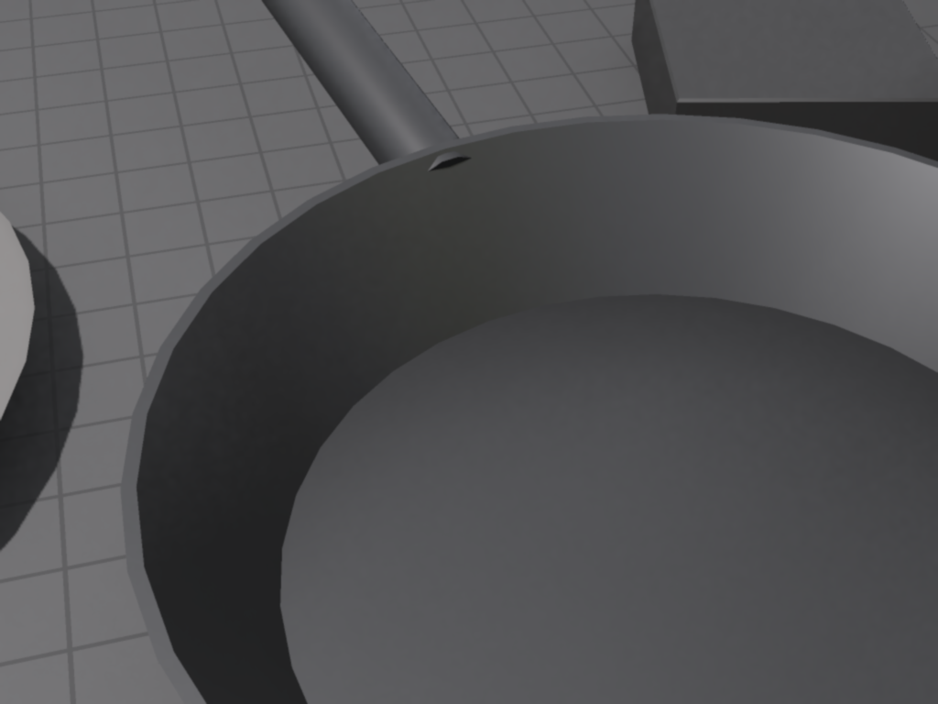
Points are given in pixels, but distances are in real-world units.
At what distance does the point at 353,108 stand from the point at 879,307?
5.99 inches

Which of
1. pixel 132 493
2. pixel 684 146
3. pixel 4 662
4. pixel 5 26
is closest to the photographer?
pixel 132 493

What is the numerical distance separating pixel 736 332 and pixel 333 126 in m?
0.161

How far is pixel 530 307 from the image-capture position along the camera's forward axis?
36.0 centimetres

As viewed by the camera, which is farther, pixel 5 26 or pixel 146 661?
pixel 5 26

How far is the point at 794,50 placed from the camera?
414mm

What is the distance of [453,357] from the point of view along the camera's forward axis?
0.345 metres

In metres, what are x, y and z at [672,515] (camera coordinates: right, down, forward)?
(0.047, 0.038, 0.304)

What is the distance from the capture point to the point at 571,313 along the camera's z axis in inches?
14.14

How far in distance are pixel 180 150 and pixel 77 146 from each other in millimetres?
34

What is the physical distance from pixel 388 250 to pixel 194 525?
0.332ft

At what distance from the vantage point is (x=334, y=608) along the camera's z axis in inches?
11.13

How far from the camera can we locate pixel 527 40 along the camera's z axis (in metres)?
0.486

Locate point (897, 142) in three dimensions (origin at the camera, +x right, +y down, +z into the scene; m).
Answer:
(0.130, -0.064, 0.401)

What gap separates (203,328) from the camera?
29.4 cm

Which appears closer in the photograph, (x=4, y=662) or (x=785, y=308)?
(x=4, y=662)

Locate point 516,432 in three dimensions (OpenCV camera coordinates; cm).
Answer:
(1.2, 2.0, 32.4)

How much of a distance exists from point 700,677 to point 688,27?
23.2cm

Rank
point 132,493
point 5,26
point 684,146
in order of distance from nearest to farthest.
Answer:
point 132,493
point 684,146
point 5,26

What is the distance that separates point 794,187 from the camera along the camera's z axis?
355 mm

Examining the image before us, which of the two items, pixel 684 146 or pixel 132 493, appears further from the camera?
pixel 684 146

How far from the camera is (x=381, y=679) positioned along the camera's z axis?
0.883 ft

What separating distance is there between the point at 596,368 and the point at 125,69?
8.83 inches
